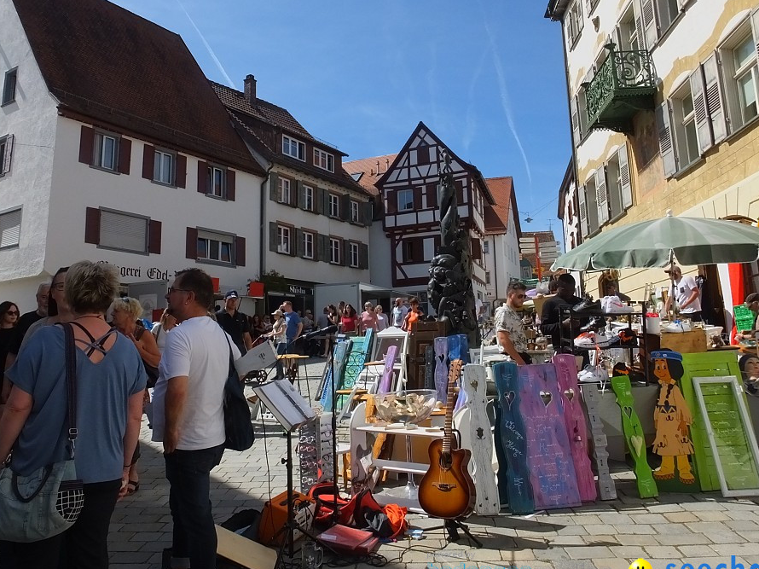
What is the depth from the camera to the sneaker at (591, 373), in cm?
598.8
